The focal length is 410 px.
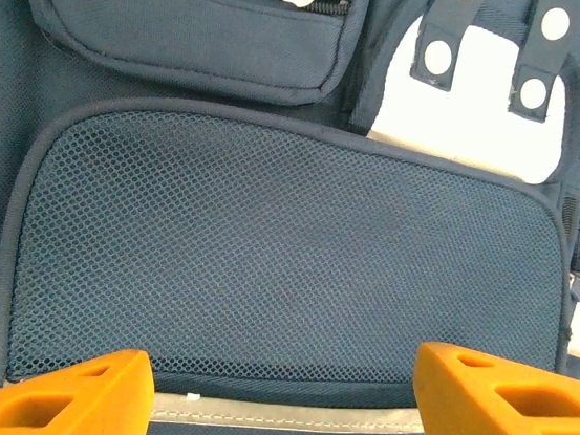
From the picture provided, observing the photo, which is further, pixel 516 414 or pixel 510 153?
pixel 510 153

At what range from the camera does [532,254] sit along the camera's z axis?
20.8 centimetres

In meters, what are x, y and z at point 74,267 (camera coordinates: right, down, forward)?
(-0.073, 0.017, 0.137)

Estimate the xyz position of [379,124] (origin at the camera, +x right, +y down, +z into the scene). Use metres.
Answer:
(0.038, -0.040, 0.178)

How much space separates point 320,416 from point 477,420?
0.116m

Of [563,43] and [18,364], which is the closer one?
[18,364]

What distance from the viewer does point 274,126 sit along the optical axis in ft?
0.509

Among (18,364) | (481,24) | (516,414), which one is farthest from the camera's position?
(481,24)

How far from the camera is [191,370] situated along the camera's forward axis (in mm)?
148

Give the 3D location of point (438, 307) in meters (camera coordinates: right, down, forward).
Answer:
(0.067, 0.041, 0.187)

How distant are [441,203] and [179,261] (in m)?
0.115

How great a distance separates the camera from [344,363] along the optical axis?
6.66 inches

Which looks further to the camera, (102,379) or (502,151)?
(502,151)

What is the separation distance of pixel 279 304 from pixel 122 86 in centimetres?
10.9

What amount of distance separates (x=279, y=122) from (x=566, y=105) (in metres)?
0.160

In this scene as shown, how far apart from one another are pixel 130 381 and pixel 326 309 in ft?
0.318

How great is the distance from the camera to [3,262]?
13.2cm

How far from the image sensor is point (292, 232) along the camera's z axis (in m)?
0.162

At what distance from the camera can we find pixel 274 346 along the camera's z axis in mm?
159

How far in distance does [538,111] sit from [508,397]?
17.8 centimetres

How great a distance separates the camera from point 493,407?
0.212ft

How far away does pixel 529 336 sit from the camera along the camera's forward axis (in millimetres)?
210

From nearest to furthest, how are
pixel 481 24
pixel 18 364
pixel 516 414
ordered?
pixel 516 414 < pixel 18 364 < pixel 481 24
